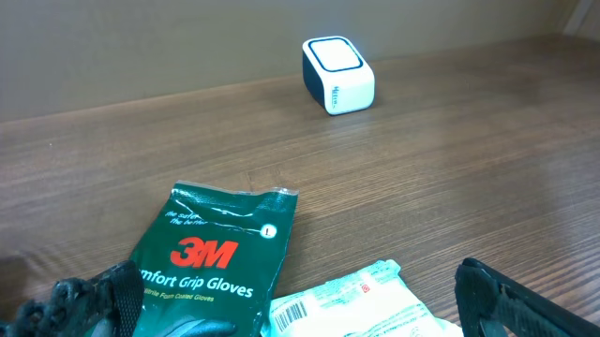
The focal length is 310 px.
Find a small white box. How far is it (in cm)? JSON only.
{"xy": [338, 75], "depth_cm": 46.1}
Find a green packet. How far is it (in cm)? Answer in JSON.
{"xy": [211, 248], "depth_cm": 26.5}
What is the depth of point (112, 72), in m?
0.509
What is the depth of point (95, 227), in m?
0.313
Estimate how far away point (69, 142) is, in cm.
44.0
